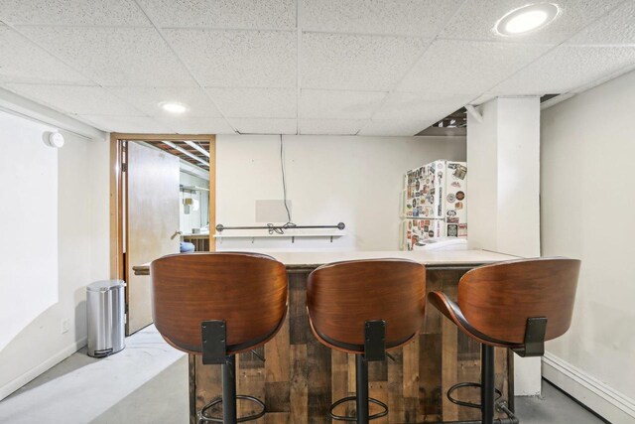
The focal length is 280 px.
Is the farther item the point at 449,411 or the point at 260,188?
the point at 260,188

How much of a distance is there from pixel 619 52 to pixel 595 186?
0.88 meters

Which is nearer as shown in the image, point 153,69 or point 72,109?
point 153,69

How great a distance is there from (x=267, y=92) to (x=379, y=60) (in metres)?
0.84

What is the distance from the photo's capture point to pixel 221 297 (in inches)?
39.7

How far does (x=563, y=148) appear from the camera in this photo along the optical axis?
7.33 feet

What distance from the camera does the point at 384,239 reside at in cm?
339

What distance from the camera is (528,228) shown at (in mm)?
2123

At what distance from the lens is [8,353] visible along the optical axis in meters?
2.12

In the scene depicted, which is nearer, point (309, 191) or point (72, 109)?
point (72, 109)

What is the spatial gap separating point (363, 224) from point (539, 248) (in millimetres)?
1677

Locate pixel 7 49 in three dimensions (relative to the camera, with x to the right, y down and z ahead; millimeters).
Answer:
(-1574, -826, 1442)

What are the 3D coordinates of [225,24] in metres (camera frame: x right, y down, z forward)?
(-0.41, -0.84, 1.27)

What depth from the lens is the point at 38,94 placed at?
204 cm

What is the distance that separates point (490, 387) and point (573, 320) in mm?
1446

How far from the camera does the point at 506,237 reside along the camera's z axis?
211 cm

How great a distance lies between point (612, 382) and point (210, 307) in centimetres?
256

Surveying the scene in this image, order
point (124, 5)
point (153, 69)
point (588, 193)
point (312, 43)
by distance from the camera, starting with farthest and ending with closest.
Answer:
1. point (588, 193)
2. point (153, 69)
3. point (312, 43)
4. point (124, 5)

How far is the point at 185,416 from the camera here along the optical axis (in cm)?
191

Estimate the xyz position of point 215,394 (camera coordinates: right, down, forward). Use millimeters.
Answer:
(-574, 1031, 1604)

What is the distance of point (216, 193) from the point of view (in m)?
3.28

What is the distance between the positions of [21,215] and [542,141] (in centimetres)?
429

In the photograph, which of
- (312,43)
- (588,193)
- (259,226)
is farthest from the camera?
(259,226)
